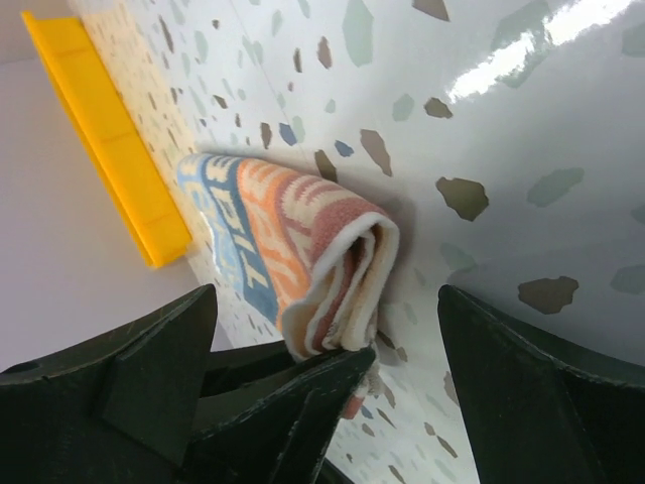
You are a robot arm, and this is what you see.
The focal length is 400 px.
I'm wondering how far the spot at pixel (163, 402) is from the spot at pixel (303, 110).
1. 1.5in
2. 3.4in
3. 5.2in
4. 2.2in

3

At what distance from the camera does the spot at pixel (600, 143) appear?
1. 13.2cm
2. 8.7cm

2

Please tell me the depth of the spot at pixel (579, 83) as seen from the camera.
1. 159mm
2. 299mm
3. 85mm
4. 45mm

3

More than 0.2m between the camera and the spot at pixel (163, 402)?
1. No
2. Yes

1

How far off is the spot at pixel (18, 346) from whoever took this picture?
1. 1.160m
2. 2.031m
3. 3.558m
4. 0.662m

4

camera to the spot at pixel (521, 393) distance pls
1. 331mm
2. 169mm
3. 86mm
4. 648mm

3

